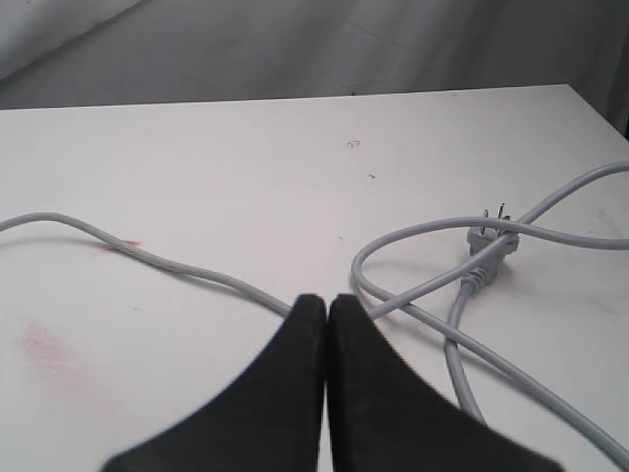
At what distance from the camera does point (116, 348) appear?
About 35.0 cm.
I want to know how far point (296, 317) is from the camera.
About 10.4 cm.
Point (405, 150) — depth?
About 54.5 cm.
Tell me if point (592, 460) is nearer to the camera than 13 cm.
No.
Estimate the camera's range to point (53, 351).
About 34.9 cm.
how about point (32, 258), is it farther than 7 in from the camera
Yes.
